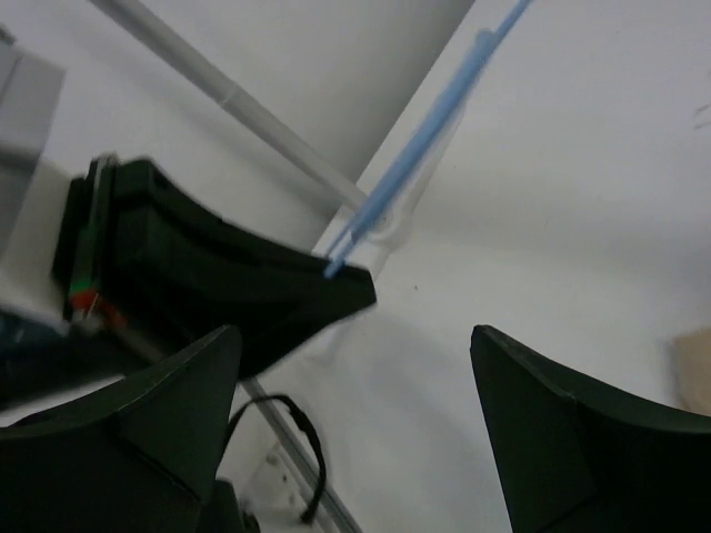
<question>I need to know: is the point at (356, 173) over 380 mm from the camera? Write 1 for yes and 0 for no.</question>
<answer>1</answer>
<question>Find the depth of the point at (267, 475). In mm, please.</question>
<answer>About 492 mm from the camera.</answer>
<question>Between the point at (293, 59) and the point at (407, 297), what's closest to the camera?</question>
<answer>Closer: the point at (407, 297)</answer>
<question>Say whether the point at (49, 74) sits closer to the lens than the point at (462, 290) does. Write 1 for yes and 0 for no.</question>
<answer>1</answer>
<question>What's the z-distance of the point at (657, 202) from the camera in mm?</question>
<answer>That's 361 mm.</answer>
